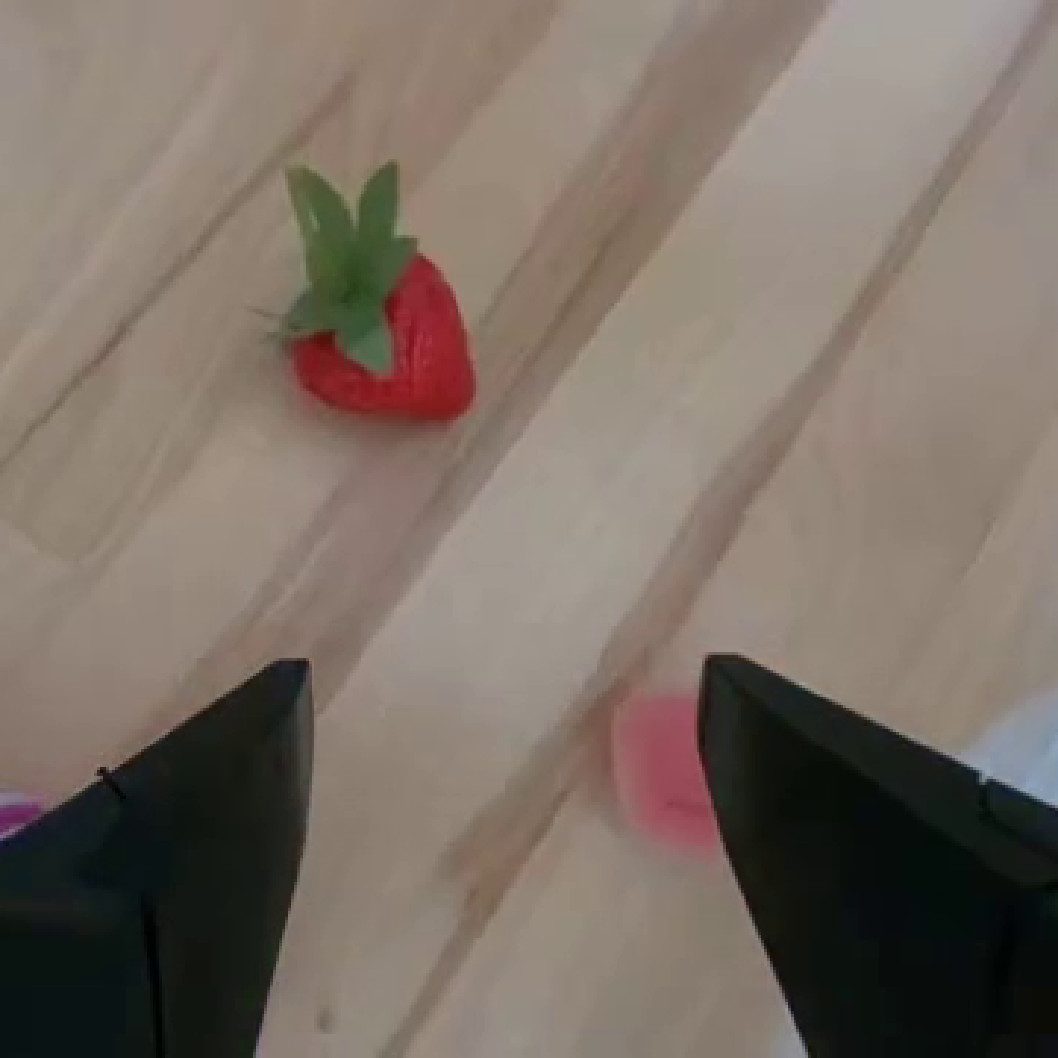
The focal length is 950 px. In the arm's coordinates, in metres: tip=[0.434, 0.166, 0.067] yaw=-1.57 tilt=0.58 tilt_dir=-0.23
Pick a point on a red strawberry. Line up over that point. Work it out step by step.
Red strawberry: pixel (371, 324)
Going straight down, the gripper lands at: (411, 707)
Offset right in the image ≈ -0.012 m
Offset up in the image ≈ 0.061 m
Image right, in the arm's axes = (cos(yaw), sin(yaw)) = (cos(-1.57), sin(-1.57)) = (0.001, -1.000)
Image up, in the arm's axes = (-sin(yaw), cos(yaw)) = (1.000, 0.001)
Move = offset right × image right + offset up × image up = -0.012 × (0.001, -1.000) + 0.061 × (1.000, 0.001) = (0.061, 0.012) m
Target = tip + move = (0.434, 0.166) + (0.061, 0.012) = (0.495, 0.178) m
Distance to move = √(0.061² + 0.012²) = 0.062 m
Lined up already (within 0.02 m)? 0.062 ≥ 0.02, so no
